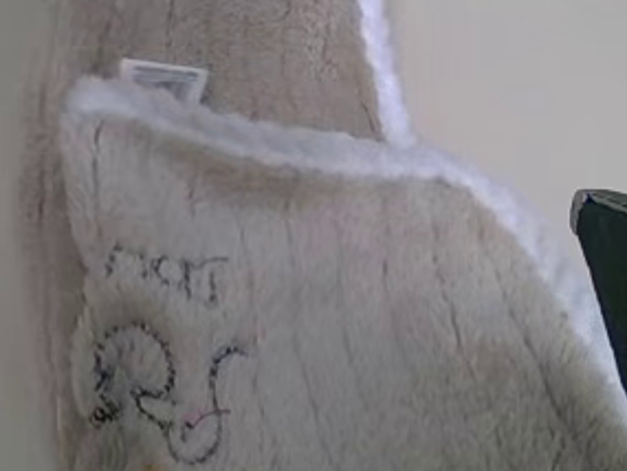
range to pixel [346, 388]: 12.5 cm.
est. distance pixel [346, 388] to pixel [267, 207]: 3.4 cm.
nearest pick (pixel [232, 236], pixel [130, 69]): Pixel [232, 236].
